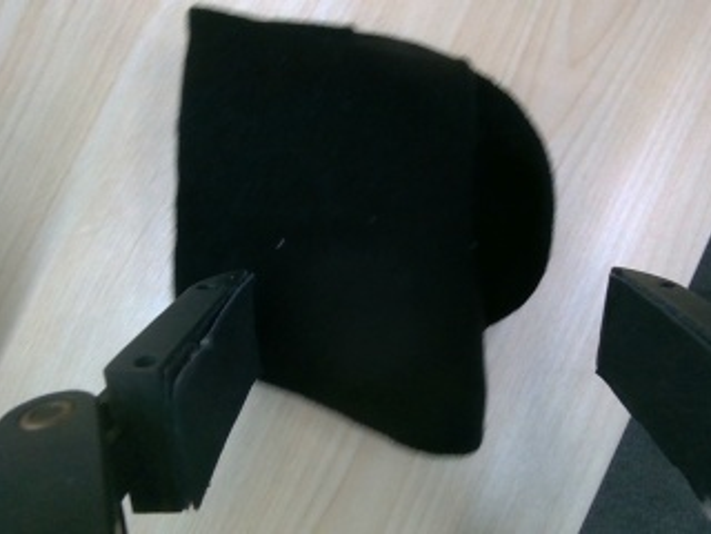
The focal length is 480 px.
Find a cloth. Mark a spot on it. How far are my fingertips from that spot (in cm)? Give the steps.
Where the fingertips would meet: at (423, 299), depth ~ 11.4 cm
Cloth: at (356, 199), depth ~ 13.4 cm
Ahead = object depth - fingertip depth = 13.4 - 11.4 = 2.0 cm
Right of the fingertips ~ -1.7 cm
Down from the fingertips ~ -2.6 cm
Straight-line distance = sqrt(ahead**2 + right**2 + down**2) = sqrt(2.0**2 + (-1.7)**2 + (-2.6)**2) = 3.7 cm
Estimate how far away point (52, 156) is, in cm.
13.4
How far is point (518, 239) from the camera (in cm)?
15.1
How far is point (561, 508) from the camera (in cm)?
16.0
